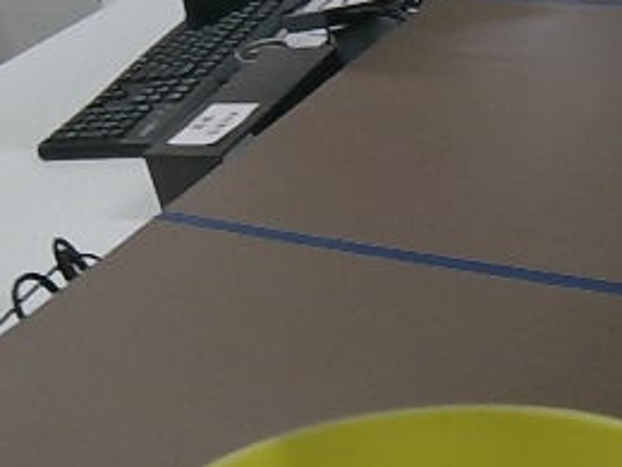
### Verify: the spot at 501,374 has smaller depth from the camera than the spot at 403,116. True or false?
true

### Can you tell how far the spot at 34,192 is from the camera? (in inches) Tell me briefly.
Estimated at 44.4 in.

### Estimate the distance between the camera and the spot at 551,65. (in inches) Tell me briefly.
Estimated at 34.8 in.

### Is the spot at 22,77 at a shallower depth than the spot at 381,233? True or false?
false

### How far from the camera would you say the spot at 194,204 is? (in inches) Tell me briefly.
32.4 in from the camera.

